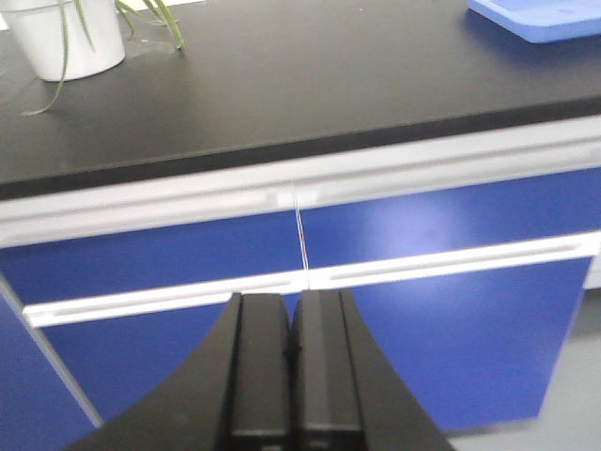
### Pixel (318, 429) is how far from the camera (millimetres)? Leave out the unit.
74

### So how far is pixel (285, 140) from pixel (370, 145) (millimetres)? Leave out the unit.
88

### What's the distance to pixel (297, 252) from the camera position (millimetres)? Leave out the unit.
581

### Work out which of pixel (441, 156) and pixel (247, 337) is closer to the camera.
pixel (247, 337)

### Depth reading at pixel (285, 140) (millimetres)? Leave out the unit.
464

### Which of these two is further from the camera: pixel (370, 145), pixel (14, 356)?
pixel (14, 356)

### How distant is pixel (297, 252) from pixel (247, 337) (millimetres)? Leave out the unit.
483

